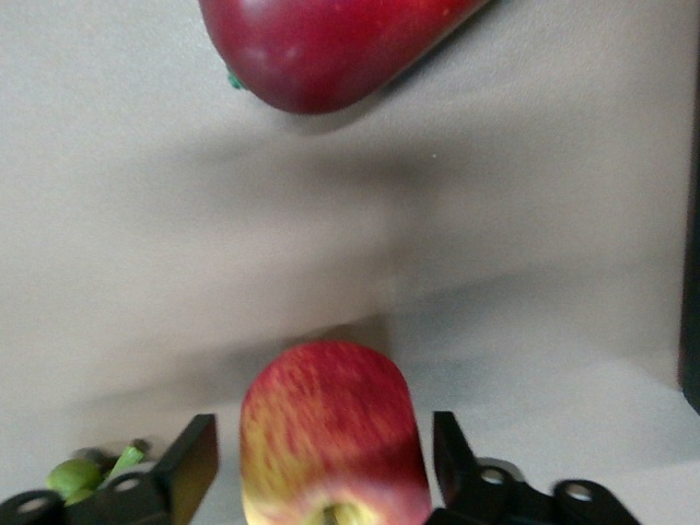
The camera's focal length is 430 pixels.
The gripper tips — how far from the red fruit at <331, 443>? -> The red fruit at <331, 443> sits 40 mm from the gripper's fingertips.
